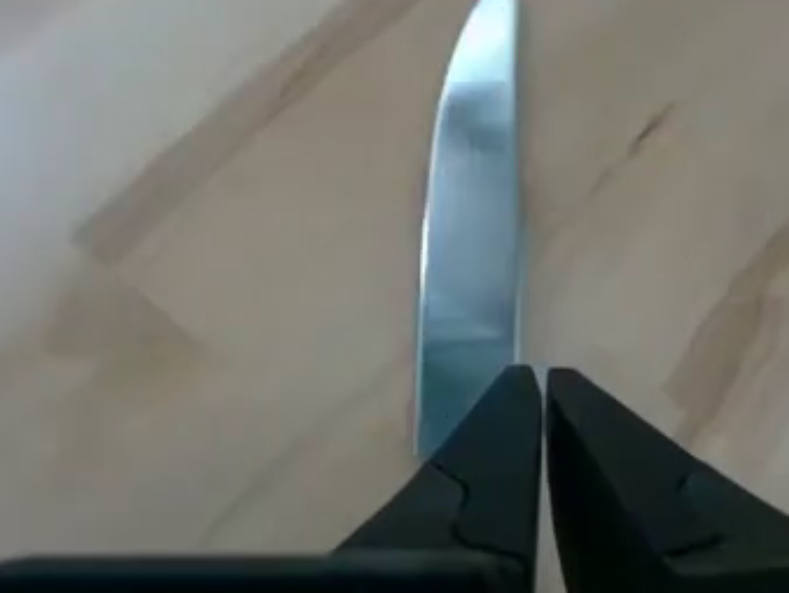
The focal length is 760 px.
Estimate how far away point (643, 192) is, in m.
0.164
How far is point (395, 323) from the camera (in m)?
0.146
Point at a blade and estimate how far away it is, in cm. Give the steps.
Location: (470, 250)
Edges: (427, 217), (520, 221)
Apparent size = √((520 − 427)² + (221 − 217)²) = 93 px
Physical size ≈ 1.9 cm
Depth = focal length × physical size / apparent size = 760 × 1.9 / 93 = 15.5 cm
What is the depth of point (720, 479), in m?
0.071
